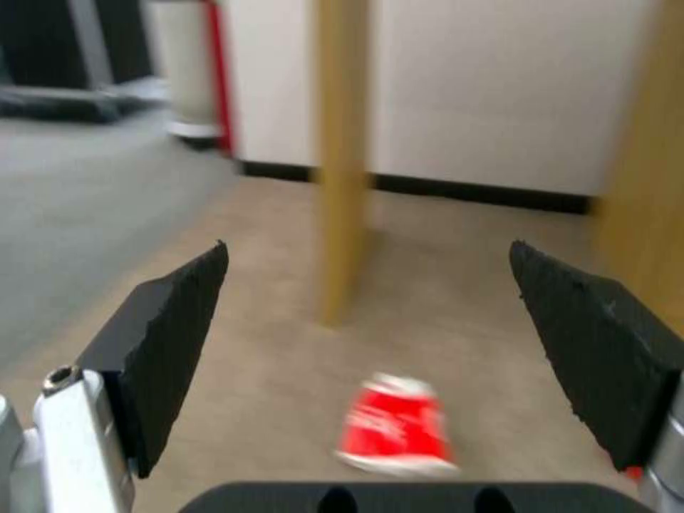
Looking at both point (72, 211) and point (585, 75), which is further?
point (72, 211)

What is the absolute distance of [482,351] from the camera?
2.236 ft

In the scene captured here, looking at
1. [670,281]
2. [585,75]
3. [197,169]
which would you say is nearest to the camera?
[670,281]

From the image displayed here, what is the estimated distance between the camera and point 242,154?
4.519 feet

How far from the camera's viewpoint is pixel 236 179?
138.4cm

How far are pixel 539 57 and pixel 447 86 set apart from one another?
265mm

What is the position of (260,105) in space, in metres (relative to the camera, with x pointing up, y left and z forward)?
(0.422, 0.293, 1.288)

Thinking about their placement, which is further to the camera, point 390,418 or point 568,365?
point 390,418

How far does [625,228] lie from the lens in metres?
0.800

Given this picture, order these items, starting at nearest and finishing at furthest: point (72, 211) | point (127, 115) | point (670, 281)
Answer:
point (670, 281) < point (72, 211) < point (127, 115)

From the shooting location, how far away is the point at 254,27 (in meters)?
1.199

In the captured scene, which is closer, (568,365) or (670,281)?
(568,365)

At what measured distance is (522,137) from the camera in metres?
1.078

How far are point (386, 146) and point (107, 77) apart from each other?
1715 millimetres

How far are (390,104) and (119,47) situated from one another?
5.743 feet

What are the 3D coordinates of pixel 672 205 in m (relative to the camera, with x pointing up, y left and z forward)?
(0.073, -0.649, 0.656)

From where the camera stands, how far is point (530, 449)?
0.526m

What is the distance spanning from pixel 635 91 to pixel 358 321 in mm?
795

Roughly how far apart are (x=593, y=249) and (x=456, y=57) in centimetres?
57.7

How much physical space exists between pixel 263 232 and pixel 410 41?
64.5 cm

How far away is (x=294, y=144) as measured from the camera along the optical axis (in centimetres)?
130.4

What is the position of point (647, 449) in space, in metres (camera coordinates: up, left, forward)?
(-0.032, -0.068, 0.074)

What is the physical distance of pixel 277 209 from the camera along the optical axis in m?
1.175
